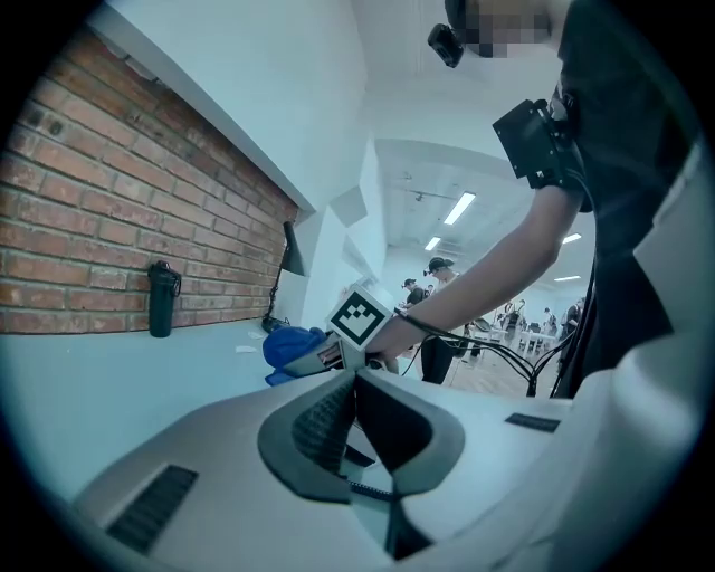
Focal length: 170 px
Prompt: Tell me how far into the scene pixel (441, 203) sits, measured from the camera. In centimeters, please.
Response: 324.1

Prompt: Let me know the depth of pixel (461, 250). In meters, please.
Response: 4.832

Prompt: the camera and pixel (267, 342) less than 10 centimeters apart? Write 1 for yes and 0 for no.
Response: 0

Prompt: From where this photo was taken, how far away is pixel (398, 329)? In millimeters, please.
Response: 247

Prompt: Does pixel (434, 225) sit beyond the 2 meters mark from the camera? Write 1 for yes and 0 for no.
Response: 1

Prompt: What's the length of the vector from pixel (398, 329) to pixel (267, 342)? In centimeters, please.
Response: 21.2

